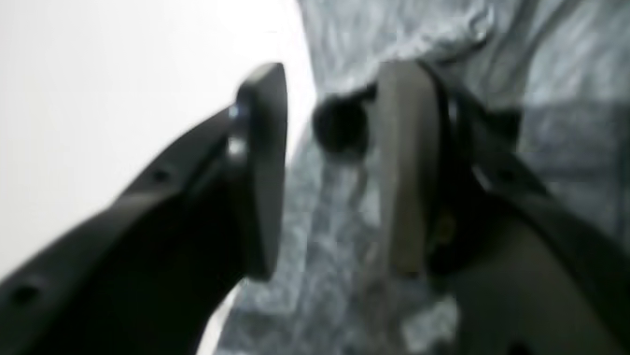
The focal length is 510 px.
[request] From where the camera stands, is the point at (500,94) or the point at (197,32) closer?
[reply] point at (500,94)
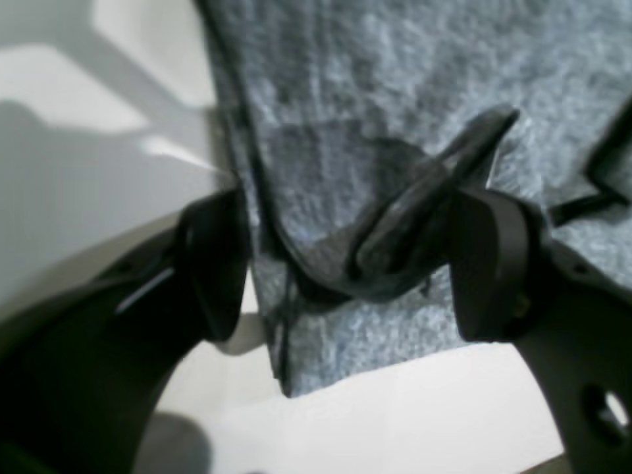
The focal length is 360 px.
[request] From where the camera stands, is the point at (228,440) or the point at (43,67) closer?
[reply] point at (43,67)
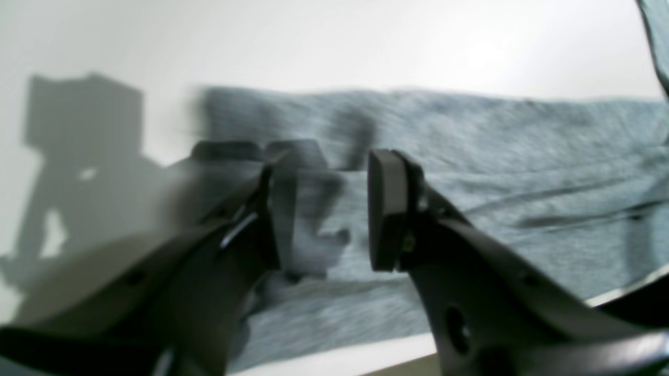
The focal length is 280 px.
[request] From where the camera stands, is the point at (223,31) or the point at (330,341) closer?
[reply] point at (223,31)
